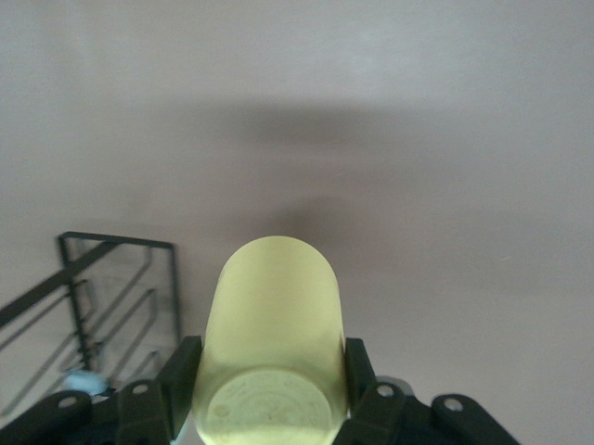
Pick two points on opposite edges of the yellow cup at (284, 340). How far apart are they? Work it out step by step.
Physical size: about 5.6 cm
Endpoints: (205, 340), (342, 340)
Apparent size = 342 - 205 = 137 px
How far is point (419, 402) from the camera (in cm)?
11.3
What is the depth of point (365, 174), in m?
0.329
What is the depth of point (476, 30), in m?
0.278
